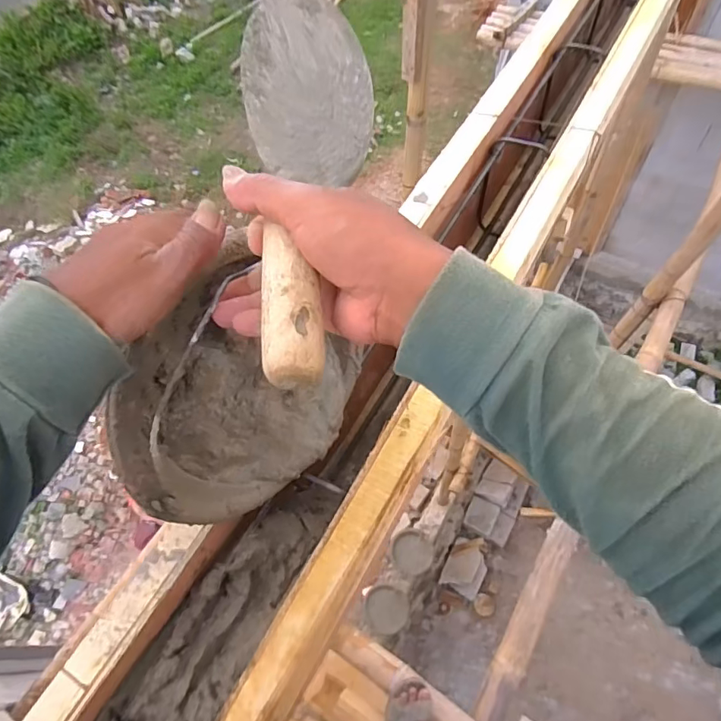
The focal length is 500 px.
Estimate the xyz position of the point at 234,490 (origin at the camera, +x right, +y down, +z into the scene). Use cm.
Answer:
(-11.4, 11.9, 45.6)

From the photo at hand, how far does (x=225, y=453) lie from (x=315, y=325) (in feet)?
0.860

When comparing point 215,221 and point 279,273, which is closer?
point 279,273

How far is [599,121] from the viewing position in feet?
2.259

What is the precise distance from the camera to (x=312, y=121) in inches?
12.81

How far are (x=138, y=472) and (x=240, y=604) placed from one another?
21.2 centimetres

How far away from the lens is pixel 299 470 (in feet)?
1.589

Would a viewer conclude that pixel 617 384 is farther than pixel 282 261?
No

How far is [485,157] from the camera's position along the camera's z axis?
72.9 centimetres

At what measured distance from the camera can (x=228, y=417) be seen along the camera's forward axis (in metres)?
0.458

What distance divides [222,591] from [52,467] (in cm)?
29.7

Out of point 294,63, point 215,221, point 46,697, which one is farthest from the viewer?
point 46,697

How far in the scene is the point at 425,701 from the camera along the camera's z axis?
1156mm

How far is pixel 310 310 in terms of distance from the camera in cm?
23.5

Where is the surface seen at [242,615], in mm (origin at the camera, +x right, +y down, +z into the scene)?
(-117, 253, 496)

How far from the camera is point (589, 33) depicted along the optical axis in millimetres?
1031

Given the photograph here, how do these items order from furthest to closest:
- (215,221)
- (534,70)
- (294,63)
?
(534,70)
(294,63)
(215,221)

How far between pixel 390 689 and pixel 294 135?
1.271 metres

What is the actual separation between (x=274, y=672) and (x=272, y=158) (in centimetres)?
39.8

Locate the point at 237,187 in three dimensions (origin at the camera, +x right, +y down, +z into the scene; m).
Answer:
(-0.060, -0.085, 0.246)

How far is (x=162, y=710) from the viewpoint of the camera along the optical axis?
43.9 centimetres

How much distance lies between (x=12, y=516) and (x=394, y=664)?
120.4 centimetres

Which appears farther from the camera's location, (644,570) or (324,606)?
(324,606)
